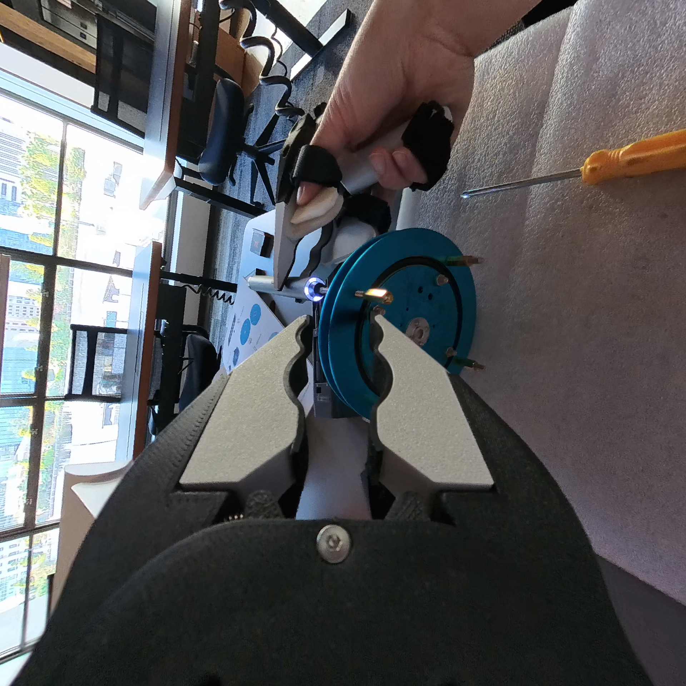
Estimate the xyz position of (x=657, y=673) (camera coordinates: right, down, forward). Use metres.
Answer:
(0.149, 0.156, 0.136)

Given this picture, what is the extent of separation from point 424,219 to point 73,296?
3458 mm

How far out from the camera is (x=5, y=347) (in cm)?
236.0

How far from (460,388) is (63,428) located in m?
3.80

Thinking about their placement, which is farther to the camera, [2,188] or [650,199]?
[2,188]

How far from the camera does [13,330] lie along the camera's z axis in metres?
2.38

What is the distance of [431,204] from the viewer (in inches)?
9.65

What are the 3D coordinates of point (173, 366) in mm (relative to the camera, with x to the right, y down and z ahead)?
(-723, 99, 1231)

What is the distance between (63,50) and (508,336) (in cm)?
762.0

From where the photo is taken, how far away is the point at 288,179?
212 millimetres

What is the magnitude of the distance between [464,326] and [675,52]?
0.17 metres

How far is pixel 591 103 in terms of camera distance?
0.17 m

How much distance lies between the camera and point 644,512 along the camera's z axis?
0.468 feet

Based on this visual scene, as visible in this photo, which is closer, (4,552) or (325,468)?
(325,468)

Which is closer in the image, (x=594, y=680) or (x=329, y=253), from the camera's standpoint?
(x=594, y=680)

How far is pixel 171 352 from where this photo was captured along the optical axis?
3.989ft

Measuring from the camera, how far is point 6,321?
234.5 centimetres

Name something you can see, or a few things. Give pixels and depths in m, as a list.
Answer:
- lit screwdriver (293, 289): 0.217 m
- orange-handled screwdriver (612, 163): 0.148 m
- blue metal wheel (416, 308): 0.176 m
- grey foam mat (556, 371): 0.173 m
